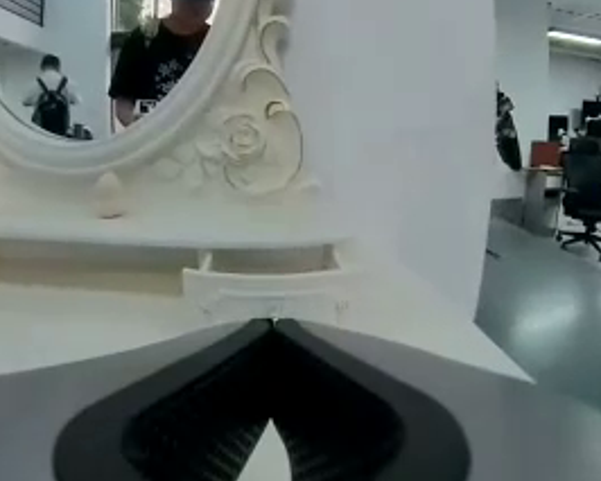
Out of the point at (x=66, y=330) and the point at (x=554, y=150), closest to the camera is the point at (x=66, y=330).
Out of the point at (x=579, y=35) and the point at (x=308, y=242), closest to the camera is the point at (x=308, y=242).
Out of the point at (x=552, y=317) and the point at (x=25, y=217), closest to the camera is the point at (x=25, y=217).
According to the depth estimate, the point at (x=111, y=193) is 0.396 metres from the camera.
